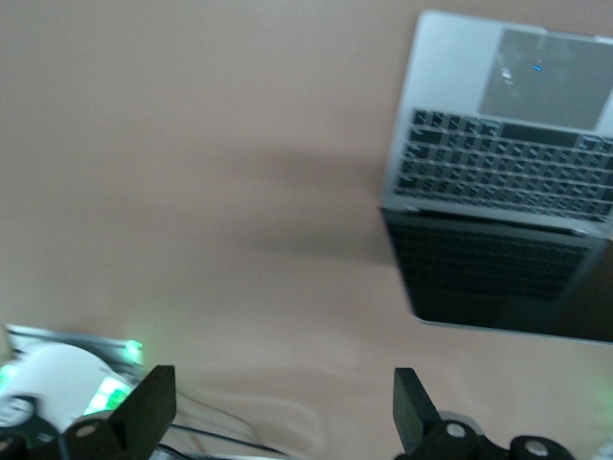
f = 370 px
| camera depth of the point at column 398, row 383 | 140 millimeters |
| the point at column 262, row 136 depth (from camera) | 424 millimeters |
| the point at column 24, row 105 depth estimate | 413 millimeters |
